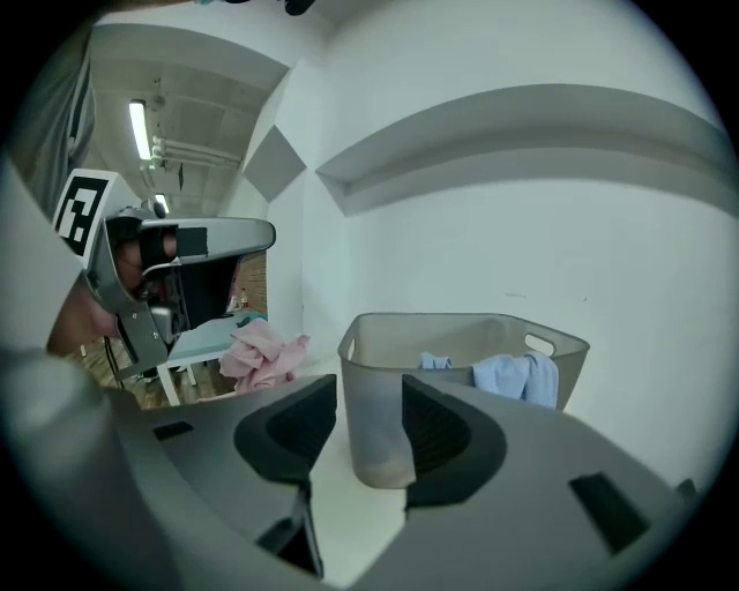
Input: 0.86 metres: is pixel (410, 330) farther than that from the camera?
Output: no
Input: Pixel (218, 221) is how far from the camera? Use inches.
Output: Depth: 3.5 inches.
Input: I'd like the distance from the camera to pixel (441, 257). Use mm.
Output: Its depth is about 440 millimetres.
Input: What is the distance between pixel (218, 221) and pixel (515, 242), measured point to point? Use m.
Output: Looks like 0.492 metres.
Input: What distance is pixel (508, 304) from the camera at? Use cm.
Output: That's 34.2 centimetres.
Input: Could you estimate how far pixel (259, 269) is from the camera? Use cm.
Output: Roughly 139.7 centimetres.
